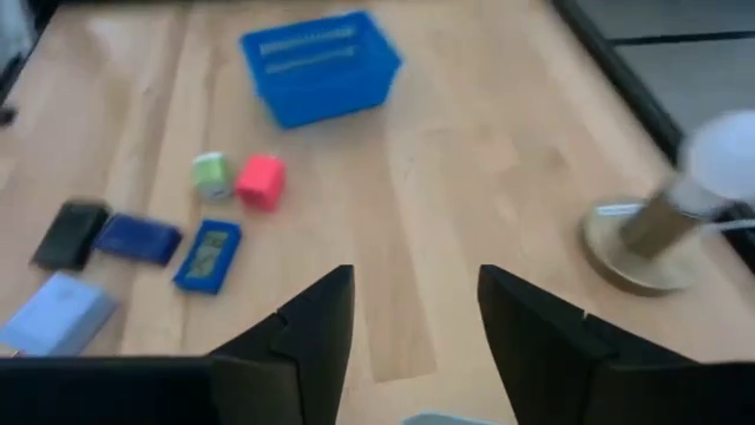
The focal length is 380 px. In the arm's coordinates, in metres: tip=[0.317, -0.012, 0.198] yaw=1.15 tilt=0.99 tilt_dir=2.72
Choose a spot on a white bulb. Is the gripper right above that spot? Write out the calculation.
White bulb: at (714, 183)
Where the gripper would land: (394, 408)
Gap right in the image ≈ 0.205 m
Gap up in the image ≈ 0.114 m
Image right, in the arm's axes = (cos(yaw), sin(yaw)) = (cos(1.15), sin(1.15)) = (0.408, 0.913)
Image up, in the arm's axes = (-sin(yaw), cos(yaw)) = (-0.913, 0.408)
Move = gap right × image right + gap up × image up = 0.205 × (0.408, 0.913) + 0.114 × (-0.913, 0.408) = (-0.020, 0.234) m
Goal = tip + move = (0.317, -0.012) + (-0.020, 0.234) = (0.297, 0.222) m
Distance to move = √((-0.020)² + 0.234²) = 0.235 m
Lined up (within 0.02 m)? 0.235 ≥ 0.02, so no
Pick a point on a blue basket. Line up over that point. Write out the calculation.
Blue basket: at (323, 63)
Where the gripper would land: (394, 408)
Gap right in the image ≈ -0.081 m
Gap up in the image ≈ 0.375 m
Image right, in the arm's axes = (cos(yaw), sin(yaw)) = (cos(1.15), sin(1.15)) = (0.408, 0.913)
Image up, in the arm's axes = (-sin(yaw), cos(yaw)) = (-0.913, 0.408)
Move = gap right × image right + gap up × image up = -0.081 × (0.408, 0.913) + 0.375 × (-0.913, 0.408) = (-0.375, 0.079) m
Goal = tip + move = (0.317, -0.012) + (-0.375, 0.079) = (-0.058, 0.067) m
Distance to move = √((-0.375)² + 0.079²) = 0.383 m
Lined up before the move (within 0.02 m)? 0.383 ≥ 0.02, so no
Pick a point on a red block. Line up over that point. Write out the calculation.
Red block: at (261, 182)
Where the gripper would land: (394, 408)
Gap right in the image ≈ -0.117 m
Gap up in the image ≈ 0.172 m
Image right, in the arm's axes = (cos(yaw), sin(yaw)) = (cos(1.15), sin(1.15)) = (0.408, 0.913)
Image up, in the arm's axes = (-sin(yaw), cos(yaw)) = (-0.913, 0.408)
Move = gap right × image right + gap up × image up = -0.117 × (0.408, 0.913) + 0.172 × (-0.913, 0.408) = (-0.205, -0.037) m
Goal = tip + move = (0.317, -0.012) + (-0.205, -0.037) = (0.112, -0.049) m
Distance to move = √((-0.205)² + (-0.037)²) = 0.208 m
Lined up before the move (within 0.02 m)? 0.208 ≥ 0.02, so no
